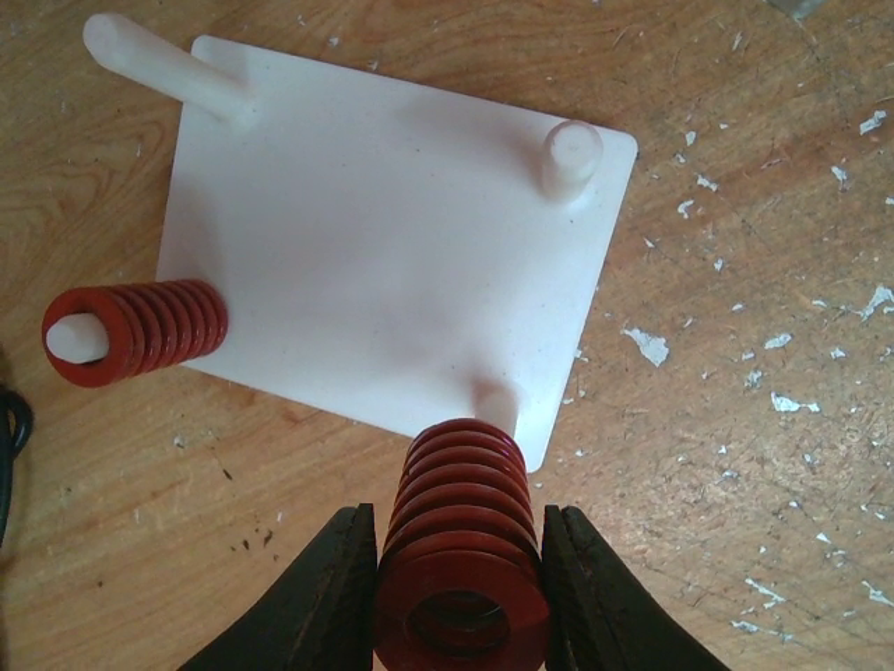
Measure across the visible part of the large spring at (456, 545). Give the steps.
True size ~ 2.6 cm
Opposite edges: (384, 545), (537, 545)
Apparent size = 537 - 384 = 153 px
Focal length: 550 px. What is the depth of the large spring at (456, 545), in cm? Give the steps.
Distance from the camera = focal length * true size / apparent size = 550 * 2.6 / 153 = 9.3 cm
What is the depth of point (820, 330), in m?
0.187
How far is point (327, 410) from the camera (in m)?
0.208
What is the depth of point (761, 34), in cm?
17.7
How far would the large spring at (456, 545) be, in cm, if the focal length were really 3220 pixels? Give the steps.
Distance from the camera = focal length * true size / apparent size = 3220 * 2.6 / 153 = 54.7 cm
